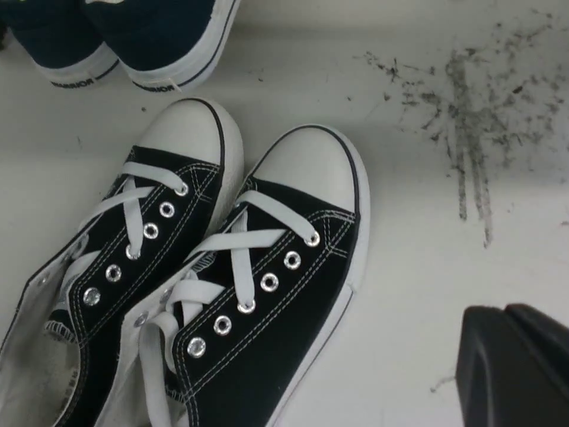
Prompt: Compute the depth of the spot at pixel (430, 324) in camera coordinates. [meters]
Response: 0.326

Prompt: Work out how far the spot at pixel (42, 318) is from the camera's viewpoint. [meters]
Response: 0.316

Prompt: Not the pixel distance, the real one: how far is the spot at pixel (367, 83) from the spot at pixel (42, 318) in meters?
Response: 0.278

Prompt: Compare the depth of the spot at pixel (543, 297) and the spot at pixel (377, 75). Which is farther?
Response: spot at pixel (377, 75)

